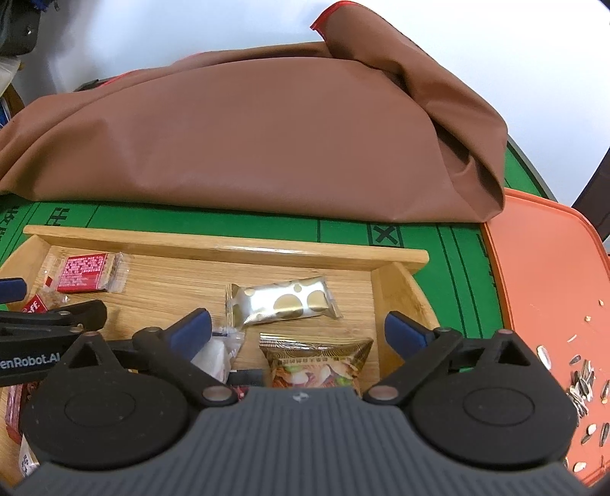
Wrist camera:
Along the camera's viewing axis, the green felt table mat at (x=454, y=260) is 9.2 inches out.
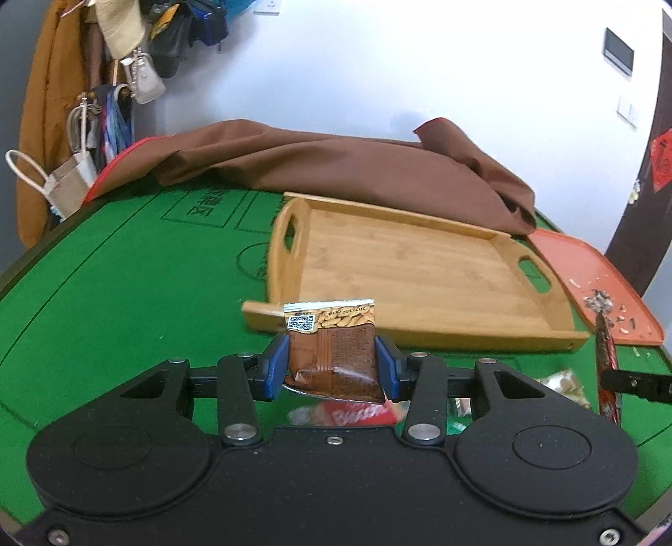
Along the camera's viewing axis, the brown peanut packet at (x=332, y=348) is 5.8 inches out.
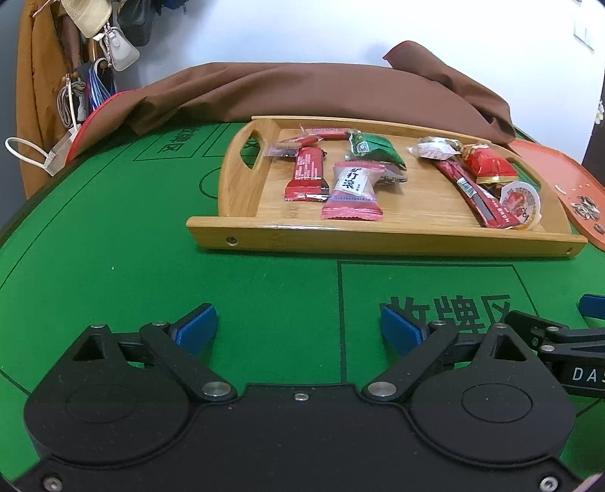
Along the camera's viewing axis, the snack-filled wooden tray at (x=378, y=236) is 7.3 inches out.
